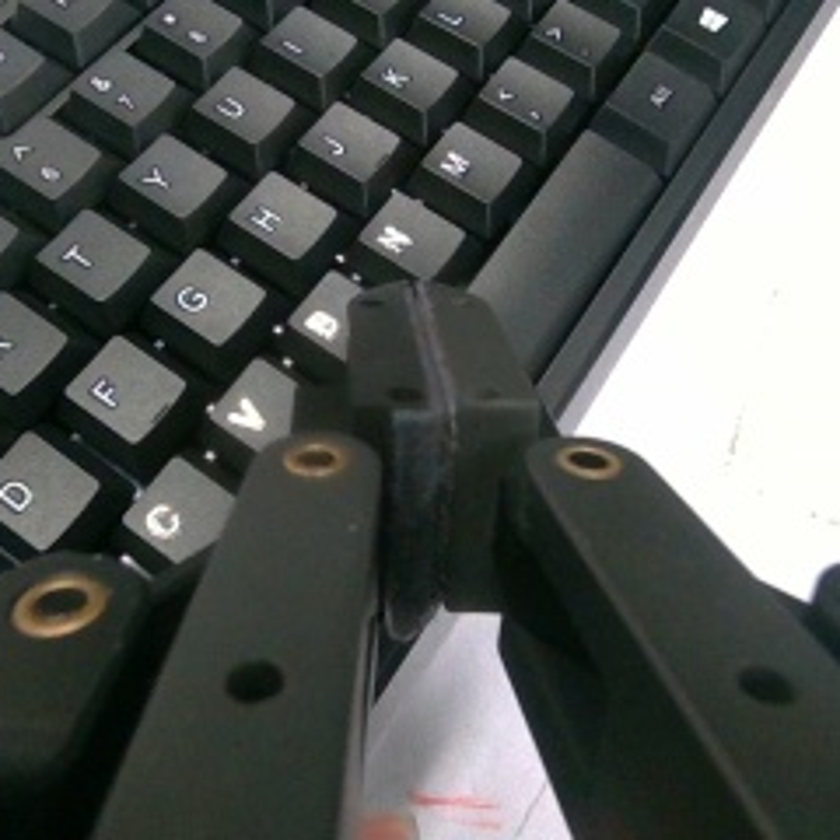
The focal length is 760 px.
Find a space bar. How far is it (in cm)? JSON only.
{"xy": [568, 218], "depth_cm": 12.7}
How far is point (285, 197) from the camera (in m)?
0.124
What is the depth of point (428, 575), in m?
0.089
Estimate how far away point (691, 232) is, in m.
0.149
